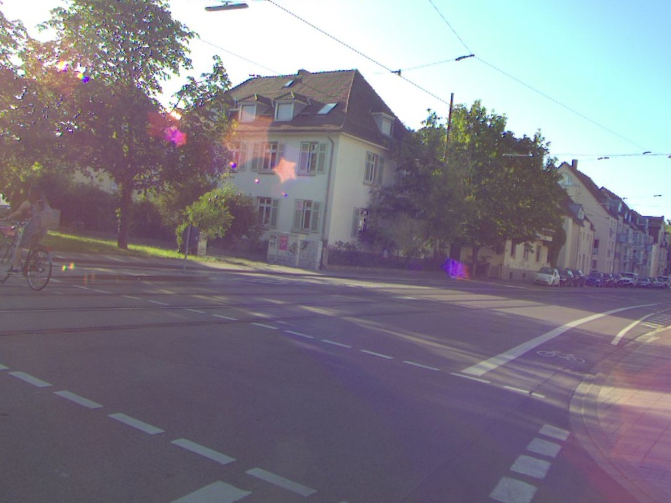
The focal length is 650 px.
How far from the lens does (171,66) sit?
2784 centimetres

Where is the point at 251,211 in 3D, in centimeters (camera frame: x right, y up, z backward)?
(-476, 221, -3736)

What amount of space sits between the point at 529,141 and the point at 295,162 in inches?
724

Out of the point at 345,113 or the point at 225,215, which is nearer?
the point at 225,215

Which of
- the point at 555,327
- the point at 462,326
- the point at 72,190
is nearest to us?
the point at 462,326

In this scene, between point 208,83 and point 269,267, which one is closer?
point 208,83

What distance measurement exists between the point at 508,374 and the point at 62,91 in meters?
22.7

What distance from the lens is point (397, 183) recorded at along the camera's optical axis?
4293 centimetres

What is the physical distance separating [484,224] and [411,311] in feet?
99.8

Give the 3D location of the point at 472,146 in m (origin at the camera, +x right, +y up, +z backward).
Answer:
(9.81, 7.25, -46.55)

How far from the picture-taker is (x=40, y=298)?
1055 centimetres

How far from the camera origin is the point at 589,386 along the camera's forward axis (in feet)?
29.7

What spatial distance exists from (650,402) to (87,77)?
23157 mm

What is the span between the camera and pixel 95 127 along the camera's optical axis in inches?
976

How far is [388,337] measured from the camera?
10.9 meters

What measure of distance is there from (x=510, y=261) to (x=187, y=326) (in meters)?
50.1

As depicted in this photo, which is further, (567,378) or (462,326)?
(462,326)

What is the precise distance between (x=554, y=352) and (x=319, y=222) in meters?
26.7

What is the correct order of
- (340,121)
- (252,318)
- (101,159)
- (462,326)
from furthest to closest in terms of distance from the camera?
(340,121), (101,159), (462,326), (252,318)

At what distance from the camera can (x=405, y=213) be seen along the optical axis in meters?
39.8

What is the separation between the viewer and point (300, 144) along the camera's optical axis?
1540 inches

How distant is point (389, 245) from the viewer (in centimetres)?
3878

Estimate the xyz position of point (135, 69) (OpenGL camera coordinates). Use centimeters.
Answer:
(-810, 710, -2641)
